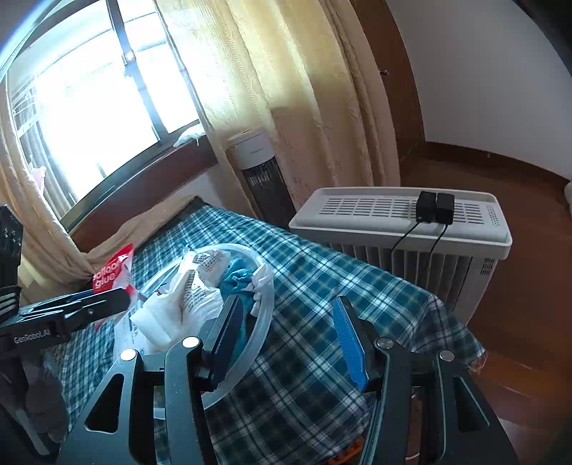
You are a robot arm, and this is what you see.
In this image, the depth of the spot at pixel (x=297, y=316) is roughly 19.5 centimetres.
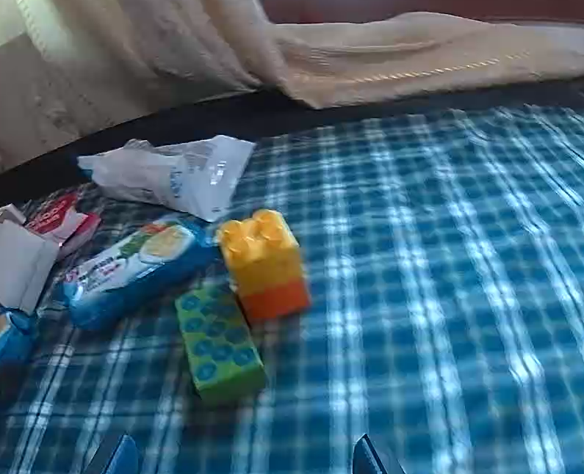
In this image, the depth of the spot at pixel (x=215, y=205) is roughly 30.1 centimetres.
